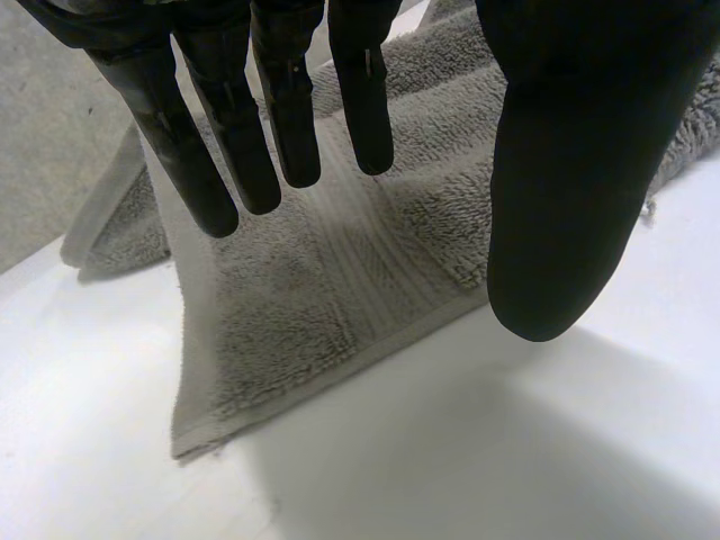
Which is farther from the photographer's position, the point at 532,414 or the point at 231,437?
the point at 231,437

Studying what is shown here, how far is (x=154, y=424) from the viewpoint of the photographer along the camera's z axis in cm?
15.7

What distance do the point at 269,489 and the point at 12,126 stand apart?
58.4 centimetres

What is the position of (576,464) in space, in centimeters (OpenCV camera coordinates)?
(4.4, 3.9, 8.9)

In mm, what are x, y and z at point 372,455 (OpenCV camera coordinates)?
(3, 45, 109)

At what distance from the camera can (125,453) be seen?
153mm

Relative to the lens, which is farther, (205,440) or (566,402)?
(205,440)

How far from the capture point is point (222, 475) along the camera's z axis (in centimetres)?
12.4

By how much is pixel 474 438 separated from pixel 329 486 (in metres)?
0.037

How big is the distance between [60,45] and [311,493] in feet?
1.990

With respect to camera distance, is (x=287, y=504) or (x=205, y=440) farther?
(x=205, y=440)

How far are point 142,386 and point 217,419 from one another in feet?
0.197

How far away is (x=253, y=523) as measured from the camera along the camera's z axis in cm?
10.8

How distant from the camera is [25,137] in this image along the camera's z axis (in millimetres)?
510

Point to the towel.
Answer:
(338, 281)

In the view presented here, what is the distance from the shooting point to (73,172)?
54.4cm

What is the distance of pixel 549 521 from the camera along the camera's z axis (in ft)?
0.273

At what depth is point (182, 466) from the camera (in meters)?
0.134
